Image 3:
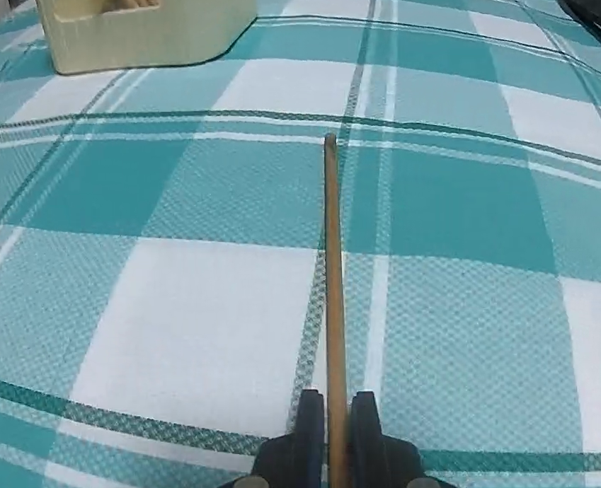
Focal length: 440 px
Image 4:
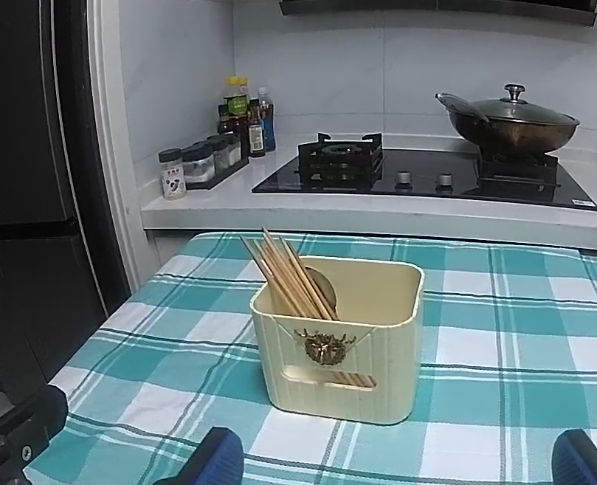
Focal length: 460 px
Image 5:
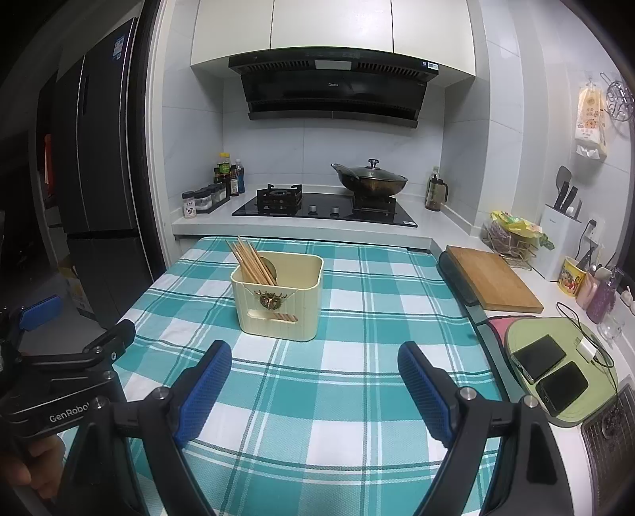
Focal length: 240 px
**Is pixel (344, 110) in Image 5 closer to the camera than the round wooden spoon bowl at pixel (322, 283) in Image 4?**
No

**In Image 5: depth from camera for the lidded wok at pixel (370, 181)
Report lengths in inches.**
Approx. 35.5 in

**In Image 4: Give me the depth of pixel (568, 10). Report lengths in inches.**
Approx. 37.6 in

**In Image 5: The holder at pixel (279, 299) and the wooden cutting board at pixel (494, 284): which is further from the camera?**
The wooden cutting board

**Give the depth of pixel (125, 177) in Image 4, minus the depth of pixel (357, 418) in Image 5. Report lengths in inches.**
24.6 in

